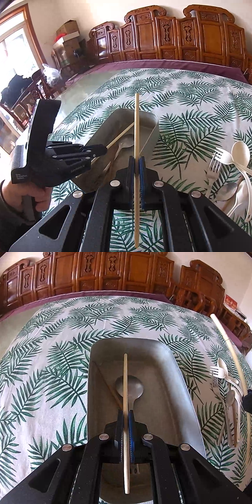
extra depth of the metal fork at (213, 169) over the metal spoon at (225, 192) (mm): 41
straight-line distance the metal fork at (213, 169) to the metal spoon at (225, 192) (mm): 57
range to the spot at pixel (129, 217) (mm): 165
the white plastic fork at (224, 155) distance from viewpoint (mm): 159
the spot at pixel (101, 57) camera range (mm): 1562
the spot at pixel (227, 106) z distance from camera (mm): 270
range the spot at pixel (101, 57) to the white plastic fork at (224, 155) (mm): 1859
